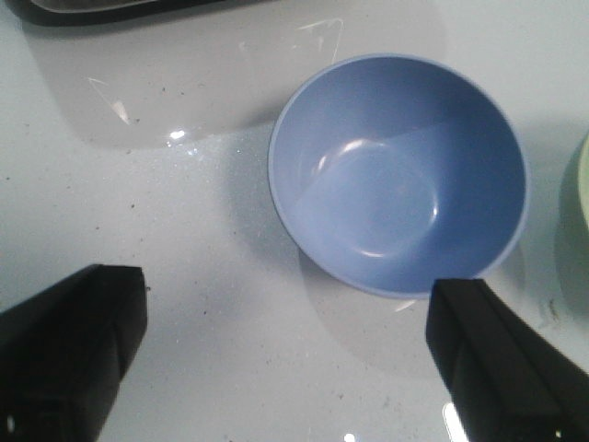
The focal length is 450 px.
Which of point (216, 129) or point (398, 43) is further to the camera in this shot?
point (398, 43)

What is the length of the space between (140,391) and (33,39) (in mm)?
251

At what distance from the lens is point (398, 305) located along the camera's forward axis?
0.867ft

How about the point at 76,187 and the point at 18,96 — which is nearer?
the point at 76,187

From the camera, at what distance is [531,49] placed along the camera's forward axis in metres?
0.33

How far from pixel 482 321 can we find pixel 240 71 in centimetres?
26.5

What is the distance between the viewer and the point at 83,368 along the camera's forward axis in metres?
0.07

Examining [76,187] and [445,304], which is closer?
[445,304]

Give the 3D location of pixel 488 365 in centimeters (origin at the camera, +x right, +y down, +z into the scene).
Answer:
(3.3, 2.8, 7.7)

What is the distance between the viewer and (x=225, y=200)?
0.929 feet

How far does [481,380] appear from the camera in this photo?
0.254 feet

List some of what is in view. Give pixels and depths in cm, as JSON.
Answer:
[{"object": "blue bowl", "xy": [397, 173], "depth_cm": 28.6}]

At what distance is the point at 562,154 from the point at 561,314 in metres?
0.10

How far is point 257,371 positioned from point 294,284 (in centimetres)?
5.2

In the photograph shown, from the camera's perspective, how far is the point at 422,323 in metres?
0.26

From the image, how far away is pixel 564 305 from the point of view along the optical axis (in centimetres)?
26.5

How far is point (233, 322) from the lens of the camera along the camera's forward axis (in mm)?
259

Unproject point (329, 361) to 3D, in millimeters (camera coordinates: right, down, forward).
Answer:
(19, 90, 253)
